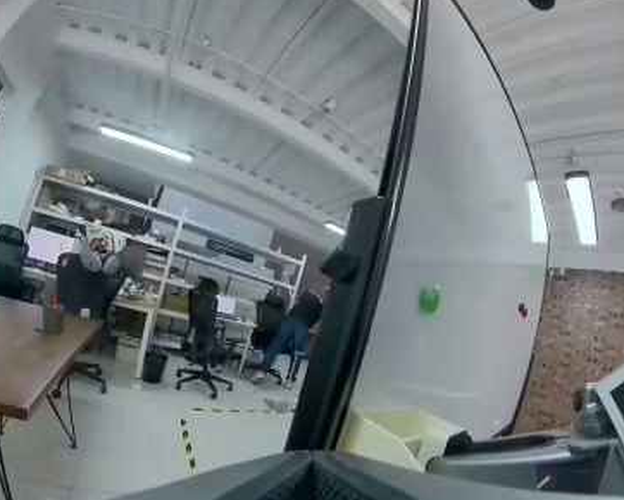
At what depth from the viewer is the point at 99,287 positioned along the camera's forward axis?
1666mm

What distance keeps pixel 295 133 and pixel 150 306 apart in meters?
2.472

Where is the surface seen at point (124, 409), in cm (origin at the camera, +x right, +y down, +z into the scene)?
(-160.3, 124.4, 161.7)

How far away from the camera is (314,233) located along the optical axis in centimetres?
547.2

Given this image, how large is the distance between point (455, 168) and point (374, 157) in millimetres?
3201

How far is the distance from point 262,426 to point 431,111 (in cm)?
271.2

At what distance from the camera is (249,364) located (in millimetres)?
3888

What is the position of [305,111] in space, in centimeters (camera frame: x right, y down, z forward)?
(-6.3, -152.2, 282.6)

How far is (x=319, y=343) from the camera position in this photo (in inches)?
8.14

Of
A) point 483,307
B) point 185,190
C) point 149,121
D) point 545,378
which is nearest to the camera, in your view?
point 483,307

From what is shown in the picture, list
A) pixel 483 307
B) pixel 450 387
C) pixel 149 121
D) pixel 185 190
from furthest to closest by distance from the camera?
pixel 185 190 → pixel 149 121 → pixel 483 307 → pixel 450 387

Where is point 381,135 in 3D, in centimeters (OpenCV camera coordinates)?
(75.6, -129.0, 286.9)

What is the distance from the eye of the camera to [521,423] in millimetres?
2423

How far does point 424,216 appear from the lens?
28.2 centimetres

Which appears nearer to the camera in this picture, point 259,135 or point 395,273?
point 395,273

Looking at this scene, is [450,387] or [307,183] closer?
[450,387]

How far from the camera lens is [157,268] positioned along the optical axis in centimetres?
349.0

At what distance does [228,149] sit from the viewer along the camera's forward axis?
3923 millimetres

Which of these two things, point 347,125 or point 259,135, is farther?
point 259,135

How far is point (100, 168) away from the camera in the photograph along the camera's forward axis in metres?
4.268

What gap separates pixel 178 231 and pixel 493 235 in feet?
12.752

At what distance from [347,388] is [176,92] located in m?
3.695

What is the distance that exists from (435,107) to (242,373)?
4.011m
